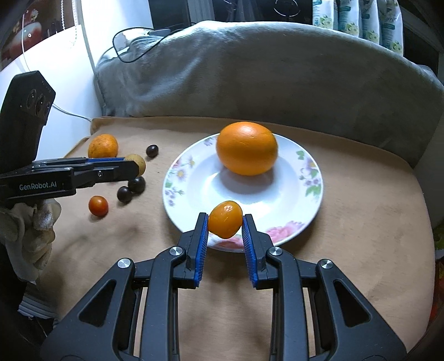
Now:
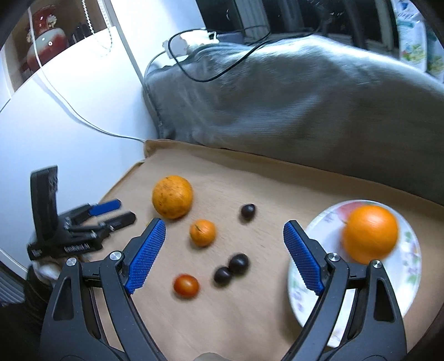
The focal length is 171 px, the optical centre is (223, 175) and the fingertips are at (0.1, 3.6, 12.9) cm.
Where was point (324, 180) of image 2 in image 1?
[217, 126]
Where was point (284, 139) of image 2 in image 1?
[180, 95]
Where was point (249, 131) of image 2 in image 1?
[158, 95]
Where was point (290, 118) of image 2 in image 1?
[183, 78]
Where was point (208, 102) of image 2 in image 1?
[134, 78]
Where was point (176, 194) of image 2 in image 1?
[103, 143]
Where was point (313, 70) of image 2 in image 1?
[196, 42]
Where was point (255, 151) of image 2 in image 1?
[166, 112]
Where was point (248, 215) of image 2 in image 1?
[151, 153]
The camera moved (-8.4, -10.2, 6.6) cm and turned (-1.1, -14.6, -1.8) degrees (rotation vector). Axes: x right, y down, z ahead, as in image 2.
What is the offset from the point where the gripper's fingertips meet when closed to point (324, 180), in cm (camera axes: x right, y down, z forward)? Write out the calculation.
In image 1: (217, 126)
Lens distortion: too large to triangulate
Estimated depth ≈ 22.5 cm
Right of the camera ≈ 15.2 cm
Down from the camera ≈ 0.8 cm
Offset = (right, down, depth) - fingertips = (15.2, 0.8, 22.5) - (0.1, 3.6, 12.9) = (15.1, -2.8, 9.6) cm
Between the fingers? no
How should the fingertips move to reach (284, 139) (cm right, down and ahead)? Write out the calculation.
In image 1: (180, 95)
Lens distortion: too large to triangulate
Estimated depth ≈ 22.4 cm
Right of the camera ≈ 8.5 cm
Down from the camera ≈ -5.0 cm
Offset = (right, down, depth) - fingertips = (8.5, -5.0, 22.4) - (0.1, 3.6, 12.9) = (8.4, -8.6, 9.5) cm
Between the fingers? no
